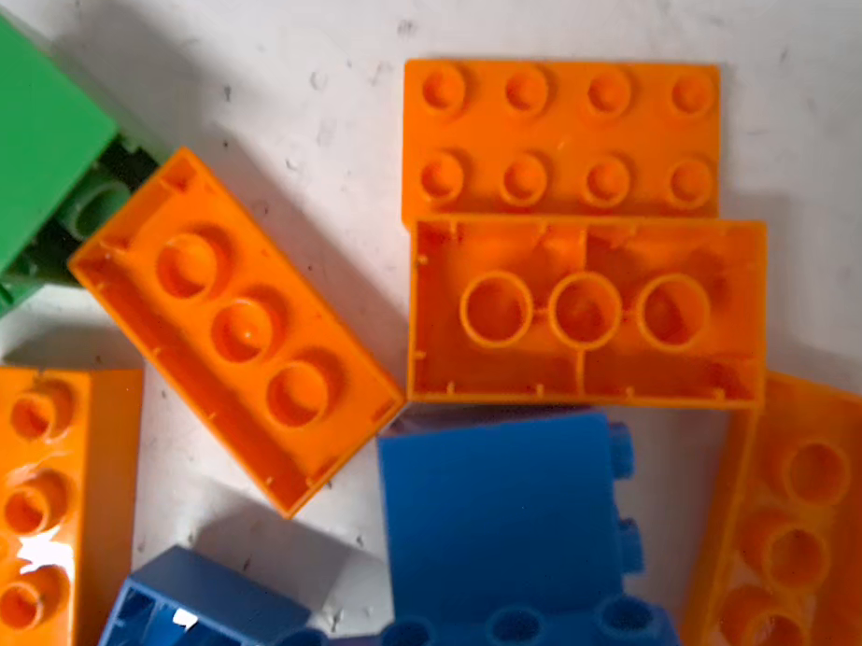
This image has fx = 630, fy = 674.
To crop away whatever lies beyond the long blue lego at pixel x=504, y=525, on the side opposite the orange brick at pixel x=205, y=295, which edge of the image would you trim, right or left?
right
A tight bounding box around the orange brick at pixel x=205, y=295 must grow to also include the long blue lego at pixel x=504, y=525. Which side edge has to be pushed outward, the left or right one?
right
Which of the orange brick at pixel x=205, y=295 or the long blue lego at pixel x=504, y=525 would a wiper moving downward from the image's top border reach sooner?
the orange brick
